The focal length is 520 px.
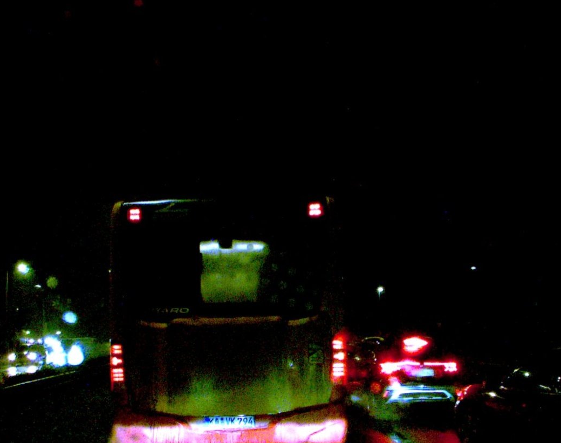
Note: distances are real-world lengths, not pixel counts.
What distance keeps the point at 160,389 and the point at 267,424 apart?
1.18 metres

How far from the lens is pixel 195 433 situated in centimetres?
509

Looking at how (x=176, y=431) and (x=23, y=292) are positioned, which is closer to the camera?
(x=176, y=431)

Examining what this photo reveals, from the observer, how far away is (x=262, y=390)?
525 centimetres

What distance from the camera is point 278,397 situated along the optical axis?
17.2 feet

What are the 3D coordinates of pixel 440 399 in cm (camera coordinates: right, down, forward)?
(309, 333, 984)

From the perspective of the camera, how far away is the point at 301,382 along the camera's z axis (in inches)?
208

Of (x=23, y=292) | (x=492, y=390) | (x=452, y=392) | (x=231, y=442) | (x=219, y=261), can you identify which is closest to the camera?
(x=231, y=442)

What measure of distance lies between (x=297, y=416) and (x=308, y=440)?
26 cm

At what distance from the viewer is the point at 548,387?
16.4 ft

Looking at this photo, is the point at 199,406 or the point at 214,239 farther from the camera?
the point at 214,239

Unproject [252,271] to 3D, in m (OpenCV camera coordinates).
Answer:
(-0.30, 0.50, 5.51)

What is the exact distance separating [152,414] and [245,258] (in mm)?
1873

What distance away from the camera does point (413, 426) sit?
28.2 ft

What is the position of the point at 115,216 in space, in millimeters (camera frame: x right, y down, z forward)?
(-1739, -64, 5541)

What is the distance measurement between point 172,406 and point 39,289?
65.1 meters

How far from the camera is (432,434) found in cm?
787

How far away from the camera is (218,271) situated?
17.9 feet

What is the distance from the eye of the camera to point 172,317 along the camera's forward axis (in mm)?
5418

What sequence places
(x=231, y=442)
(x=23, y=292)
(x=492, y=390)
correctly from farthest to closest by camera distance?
1. (x=23, y=292)
2. (x=492, y=390)
3. (x=231, y=442)

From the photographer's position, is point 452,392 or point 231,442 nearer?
point 231,442

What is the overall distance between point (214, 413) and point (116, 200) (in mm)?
2413

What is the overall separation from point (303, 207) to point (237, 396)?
6.82 ft
